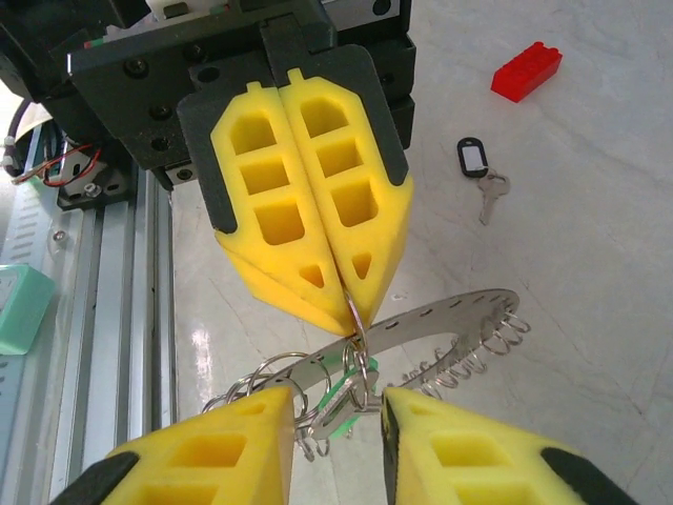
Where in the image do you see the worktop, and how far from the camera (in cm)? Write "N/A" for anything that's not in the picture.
x=589, y=263, 29.8 cm

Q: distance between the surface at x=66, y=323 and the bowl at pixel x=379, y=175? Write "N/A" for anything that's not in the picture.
N/A

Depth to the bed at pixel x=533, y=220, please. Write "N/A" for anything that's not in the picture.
N/A

